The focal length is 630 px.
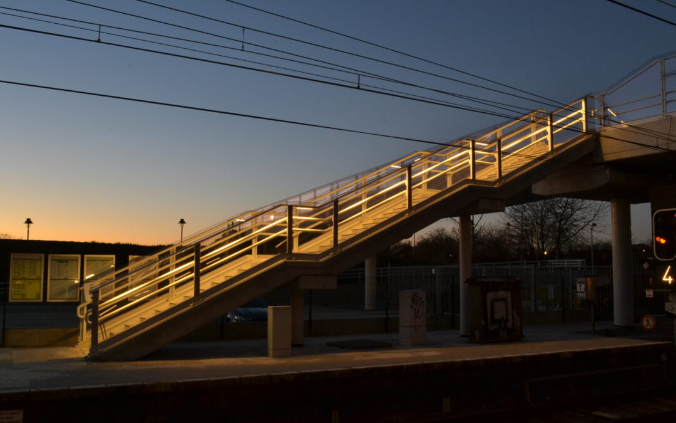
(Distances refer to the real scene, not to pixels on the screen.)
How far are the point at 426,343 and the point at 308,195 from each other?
9075mm

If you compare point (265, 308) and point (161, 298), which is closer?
point (161, 298)

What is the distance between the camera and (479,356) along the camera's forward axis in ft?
47.1

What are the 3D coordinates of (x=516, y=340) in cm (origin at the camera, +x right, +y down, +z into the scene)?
(532, 384, 1866)

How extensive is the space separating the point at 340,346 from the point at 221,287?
159 inches

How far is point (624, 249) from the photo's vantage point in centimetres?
2458

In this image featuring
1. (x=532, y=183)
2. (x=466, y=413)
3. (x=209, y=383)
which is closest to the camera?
(x=209, y=383)

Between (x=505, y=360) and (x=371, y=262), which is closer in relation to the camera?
(x=505, y=360)

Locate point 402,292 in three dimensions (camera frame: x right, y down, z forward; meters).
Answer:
(1.74, 2.19, 17.00)

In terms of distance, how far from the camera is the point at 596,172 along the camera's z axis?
888 inches

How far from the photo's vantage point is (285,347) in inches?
571

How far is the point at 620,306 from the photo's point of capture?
2455cm

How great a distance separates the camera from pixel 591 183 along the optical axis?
2273 centimetres

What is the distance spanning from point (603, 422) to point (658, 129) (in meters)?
11.8

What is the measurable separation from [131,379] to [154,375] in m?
0.60

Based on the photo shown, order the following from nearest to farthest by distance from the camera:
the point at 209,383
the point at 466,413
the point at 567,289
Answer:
the point at 209,383, the point at 466,413, the point at 567,289

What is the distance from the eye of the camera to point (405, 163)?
21453mm

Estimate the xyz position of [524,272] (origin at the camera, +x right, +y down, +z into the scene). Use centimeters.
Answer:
(880, 289, 2955)

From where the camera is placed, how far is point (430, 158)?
2133cm

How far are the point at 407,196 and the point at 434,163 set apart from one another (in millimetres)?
3309

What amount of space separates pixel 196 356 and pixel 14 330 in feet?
17.2

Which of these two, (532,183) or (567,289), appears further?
(567,289)

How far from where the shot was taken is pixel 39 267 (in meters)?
27.3
